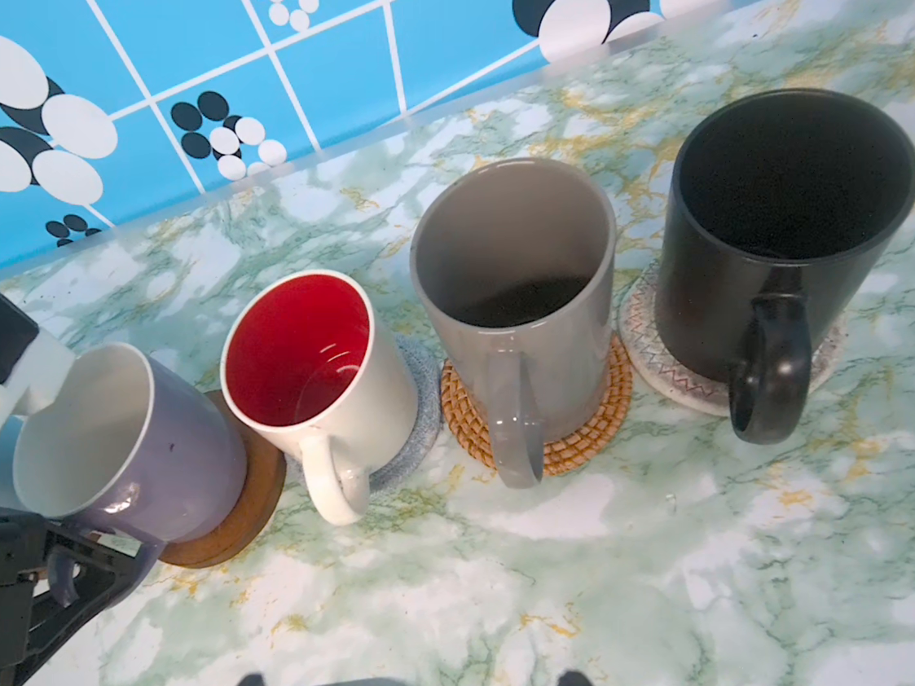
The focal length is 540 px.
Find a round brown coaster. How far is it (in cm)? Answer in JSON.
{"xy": [569, 453], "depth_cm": 28.9}
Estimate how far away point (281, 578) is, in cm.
31.5
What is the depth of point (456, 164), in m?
0.406
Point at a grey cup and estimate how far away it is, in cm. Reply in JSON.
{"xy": [515, 235], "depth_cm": 25.5}
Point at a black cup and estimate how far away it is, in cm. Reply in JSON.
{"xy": [798, 171], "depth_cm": 24.1}
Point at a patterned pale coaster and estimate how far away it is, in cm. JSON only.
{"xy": [688, 389], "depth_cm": 28.2}
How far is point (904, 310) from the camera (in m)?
0.272
